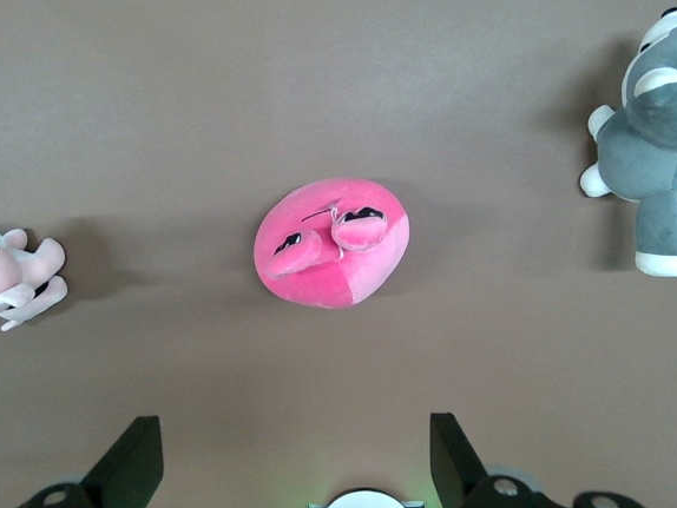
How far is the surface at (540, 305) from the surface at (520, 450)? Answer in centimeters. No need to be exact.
23 centimeters or so.
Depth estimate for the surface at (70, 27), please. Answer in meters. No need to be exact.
Approximately 0.57 meters.
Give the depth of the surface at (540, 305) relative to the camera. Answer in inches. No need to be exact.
Its depth is about 25 inches.
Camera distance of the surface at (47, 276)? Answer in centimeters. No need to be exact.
Around 60 centimeters.
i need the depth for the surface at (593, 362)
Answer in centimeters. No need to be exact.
66 centimeters or so.
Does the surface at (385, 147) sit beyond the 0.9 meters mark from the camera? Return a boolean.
False
